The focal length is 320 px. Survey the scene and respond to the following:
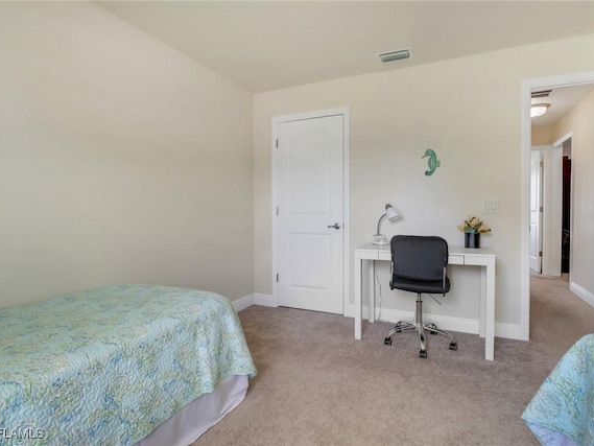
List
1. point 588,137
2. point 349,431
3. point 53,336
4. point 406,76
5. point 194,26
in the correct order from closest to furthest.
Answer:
point 53,336, point 349,431, point 194,26, point 406,76, point 588,137

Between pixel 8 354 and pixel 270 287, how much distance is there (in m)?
2.67

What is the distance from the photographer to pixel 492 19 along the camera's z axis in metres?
2.16

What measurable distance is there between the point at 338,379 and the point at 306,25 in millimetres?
2426

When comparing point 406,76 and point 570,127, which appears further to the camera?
point 570,127

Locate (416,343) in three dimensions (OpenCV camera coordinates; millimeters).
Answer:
(969, 975, 2559)

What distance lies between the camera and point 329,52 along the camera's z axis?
266cm

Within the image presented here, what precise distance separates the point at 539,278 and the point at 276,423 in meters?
5.05

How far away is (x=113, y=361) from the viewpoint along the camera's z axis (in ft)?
3.77

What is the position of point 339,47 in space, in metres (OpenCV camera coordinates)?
(0.35, -1.42, 2.57)

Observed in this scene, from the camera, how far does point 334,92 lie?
3238mm

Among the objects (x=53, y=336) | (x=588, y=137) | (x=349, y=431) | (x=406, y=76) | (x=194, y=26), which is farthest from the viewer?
(x=588, y=137)

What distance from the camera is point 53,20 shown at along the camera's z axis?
187 cm

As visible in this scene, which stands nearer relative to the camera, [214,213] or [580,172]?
[214,213]

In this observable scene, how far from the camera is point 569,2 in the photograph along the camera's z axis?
6.43 ft

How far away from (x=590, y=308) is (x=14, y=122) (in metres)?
5.16

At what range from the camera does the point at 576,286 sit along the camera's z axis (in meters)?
3.94

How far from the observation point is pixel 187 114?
2.77 metres

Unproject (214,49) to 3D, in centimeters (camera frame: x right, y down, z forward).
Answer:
(-67, -142, 263)

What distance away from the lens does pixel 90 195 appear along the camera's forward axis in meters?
2.05

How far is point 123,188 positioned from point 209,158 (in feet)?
3.06

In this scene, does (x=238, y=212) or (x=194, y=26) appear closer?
(x=194, y=26)

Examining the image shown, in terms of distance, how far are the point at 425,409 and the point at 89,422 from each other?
157cm
